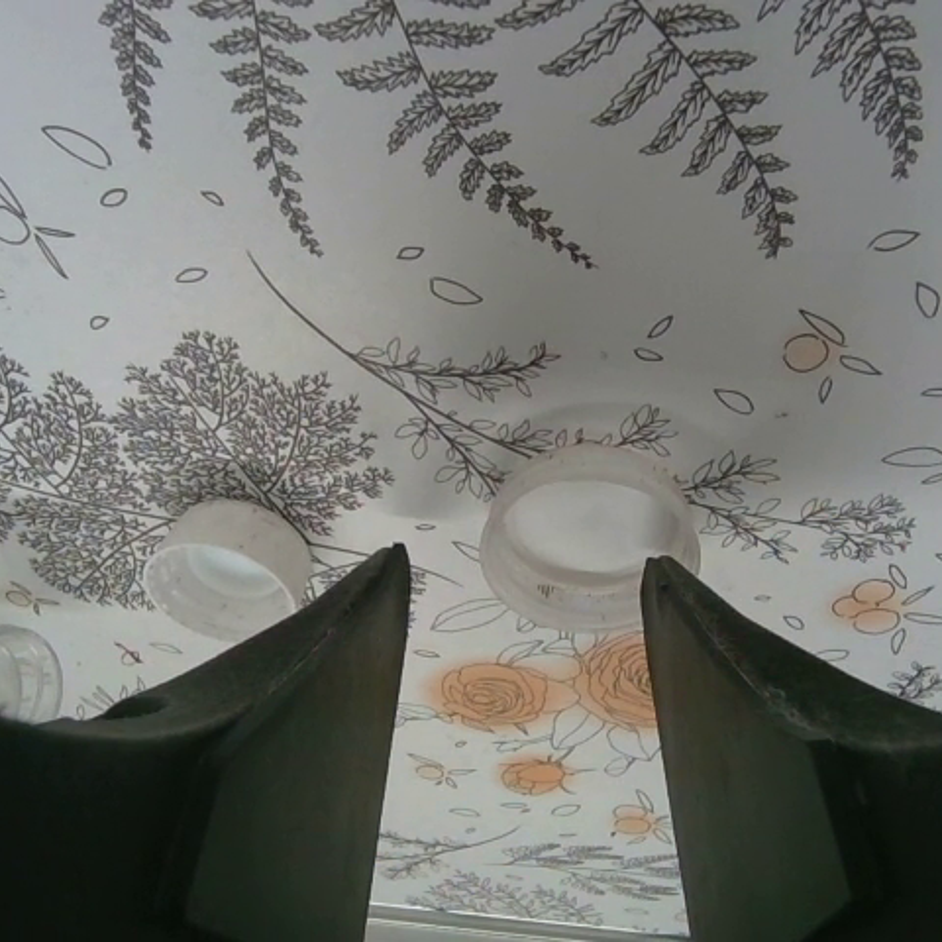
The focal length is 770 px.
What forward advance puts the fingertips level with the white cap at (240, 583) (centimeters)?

~0.8 cm

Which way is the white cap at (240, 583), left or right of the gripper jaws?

left

